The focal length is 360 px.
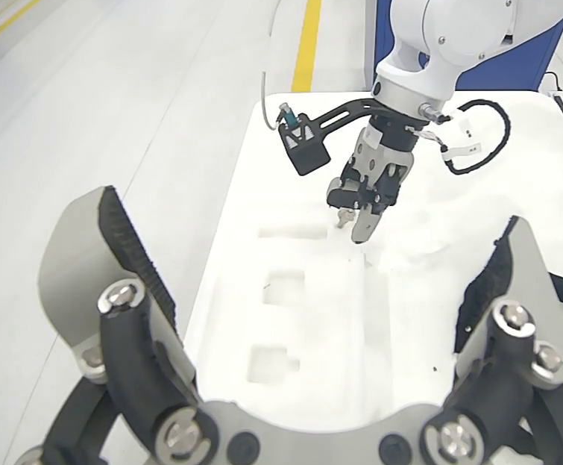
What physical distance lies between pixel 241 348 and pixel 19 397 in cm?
103.8

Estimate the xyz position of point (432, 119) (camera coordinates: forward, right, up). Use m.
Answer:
(0.305, 0.137, 0.103)

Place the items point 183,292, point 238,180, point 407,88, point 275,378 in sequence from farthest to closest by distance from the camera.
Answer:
point 183,292 → point 238,180 → point 275,378 → point 407,88

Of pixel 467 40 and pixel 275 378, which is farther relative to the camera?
pixel 275 378

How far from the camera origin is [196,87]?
1.856 meters

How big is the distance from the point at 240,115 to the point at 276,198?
121.1 cm

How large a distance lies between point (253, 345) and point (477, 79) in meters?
1.250

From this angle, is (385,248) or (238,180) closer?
(385,248)

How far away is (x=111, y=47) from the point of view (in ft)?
7.404

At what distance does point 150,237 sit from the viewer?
1347 millimetres

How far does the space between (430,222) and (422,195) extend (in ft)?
0.175

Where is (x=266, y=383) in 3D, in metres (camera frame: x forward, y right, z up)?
(0.399, -0.015, -0.161)

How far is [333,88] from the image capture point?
1.690 metres

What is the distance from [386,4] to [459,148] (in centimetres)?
96.5

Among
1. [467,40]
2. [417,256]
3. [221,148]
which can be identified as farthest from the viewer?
[221,148]

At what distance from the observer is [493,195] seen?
0.517m

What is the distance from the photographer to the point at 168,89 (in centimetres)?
187.5

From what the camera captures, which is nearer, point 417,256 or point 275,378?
point 275,378

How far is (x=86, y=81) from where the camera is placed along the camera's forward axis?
2058mm

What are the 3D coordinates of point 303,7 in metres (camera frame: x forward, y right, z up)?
(2.207, 0.138, 1.479)

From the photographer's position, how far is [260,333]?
1.414 feet

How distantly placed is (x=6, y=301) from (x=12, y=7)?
9.905ft

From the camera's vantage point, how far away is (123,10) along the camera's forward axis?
8.460 feet
